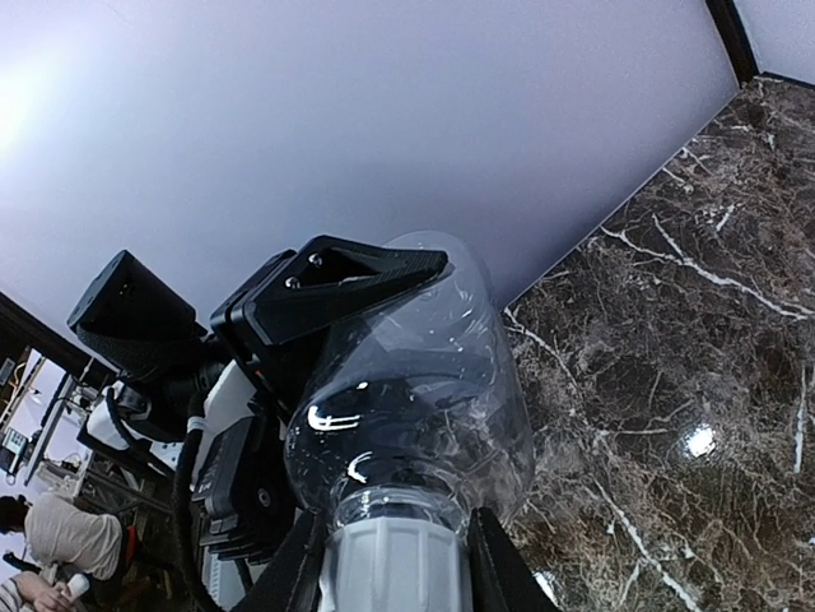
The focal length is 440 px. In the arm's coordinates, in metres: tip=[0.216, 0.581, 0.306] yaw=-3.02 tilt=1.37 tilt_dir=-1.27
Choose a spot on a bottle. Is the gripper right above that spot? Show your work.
Bottle: pixel (409, 436)
Spot straight below the gripper: (397, 528)
Gap right in the image ≈ 0.008 m
Gap up in the image ≈ 0.022 m
Image right, in the arm's axes = (cos(yaw), sin(yaw)) = (cos(-3.02), sin(-3.02)) = (-0.993, -0.121)
Image up, in the arm's axes = (-sin(yaw), cos(yaw)) = (0.121, -0.993)
Move = gap right × image right + gap up × image up = 0.008 × (-0.993, -0.121) + 0.022 × (0.121, -0.993) = (-0.005, -0.023) m
New position = tip + move = (0.216, 0.581) + (-0.005, -0.023) = (0.211, 0.558) m
Distance to move = √((-0.005)² + (-0.023)²) = 0.024 m
Lined up (within 0.02 m)? 0.024 ≥ 0.02, so no
